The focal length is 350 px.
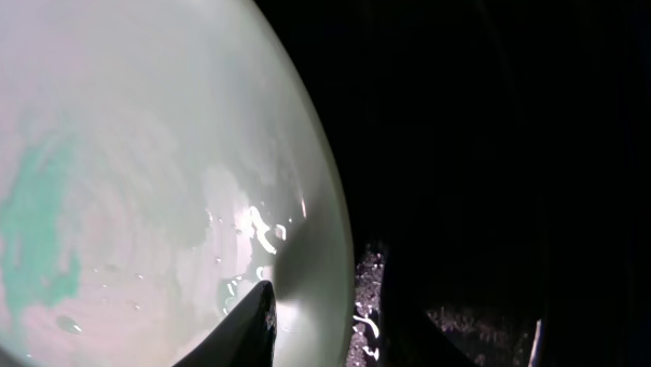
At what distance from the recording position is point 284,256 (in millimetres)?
95

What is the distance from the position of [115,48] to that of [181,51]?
19 millimetres

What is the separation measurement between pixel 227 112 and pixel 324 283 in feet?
0.17

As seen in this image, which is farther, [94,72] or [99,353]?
[99,353]

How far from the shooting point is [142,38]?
0.09m

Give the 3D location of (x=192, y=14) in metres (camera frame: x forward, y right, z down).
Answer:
(0.082, -0.032, -0.040)

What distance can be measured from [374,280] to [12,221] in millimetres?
120

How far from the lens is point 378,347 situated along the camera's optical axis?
0.322 ft

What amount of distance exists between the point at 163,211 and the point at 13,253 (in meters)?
0.07

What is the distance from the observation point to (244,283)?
100 mm

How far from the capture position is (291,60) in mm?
82

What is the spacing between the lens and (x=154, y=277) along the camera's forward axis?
10.7 centimetres

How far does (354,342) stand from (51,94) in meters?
0.11

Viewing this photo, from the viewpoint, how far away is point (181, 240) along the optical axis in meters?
0.10

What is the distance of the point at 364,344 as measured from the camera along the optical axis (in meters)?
0.10

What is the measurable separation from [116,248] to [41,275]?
0.119 feet

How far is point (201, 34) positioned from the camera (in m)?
0.08

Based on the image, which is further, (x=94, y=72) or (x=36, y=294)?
(x=36, y=294)

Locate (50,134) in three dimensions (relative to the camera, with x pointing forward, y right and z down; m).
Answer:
(0.101, -0.081, -0.014)

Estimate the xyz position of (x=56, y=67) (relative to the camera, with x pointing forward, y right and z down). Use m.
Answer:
(0.094, -0.074, -0.032)
